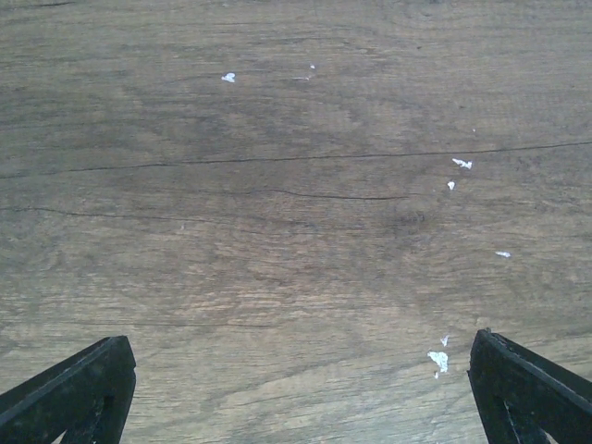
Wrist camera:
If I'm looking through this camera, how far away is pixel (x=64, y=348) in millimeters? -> Pixel (x=64, y=348) sits about 227 millimeters away.
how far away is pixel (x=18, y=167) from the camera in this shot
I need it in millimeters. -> I'd say 249 millimeters.
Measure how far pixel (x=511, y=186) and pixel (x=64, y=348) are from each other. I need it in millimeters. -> My estimate is 325 millimeters.
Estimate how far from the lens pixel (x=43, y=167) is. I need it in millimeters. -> Roughly 249 millimeters from the viewpoint.
